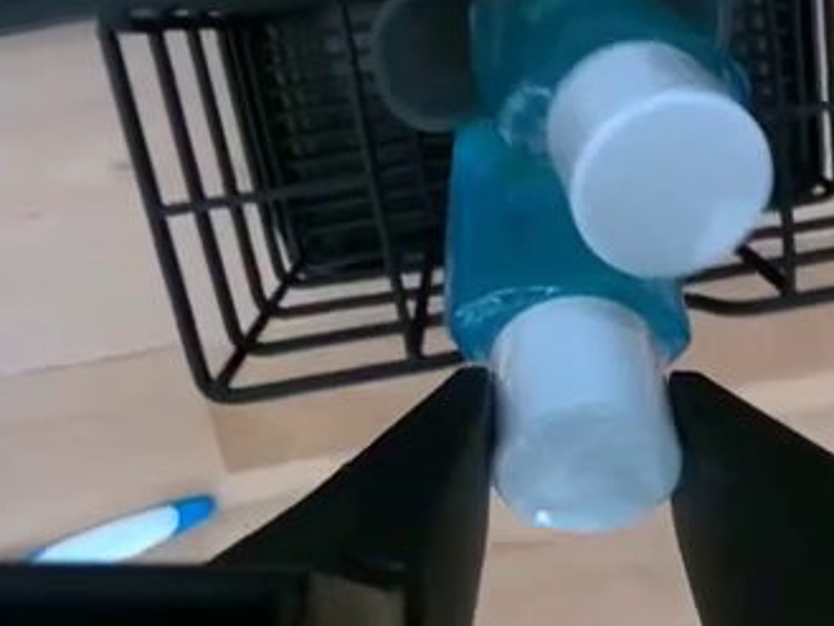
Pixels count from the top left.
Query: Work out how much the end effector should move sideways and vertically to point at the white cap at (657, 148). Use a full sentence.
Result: In the plane perpendicular to the gripper's axis, the tool must move to align with the white cap at (657, 148) by 0.007 m right and 0.037 m up.
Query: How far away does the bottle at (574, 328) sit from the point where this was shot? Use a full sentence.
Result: The distance from the camera to the bottle at (574, 328) comes out to 0.102 m.
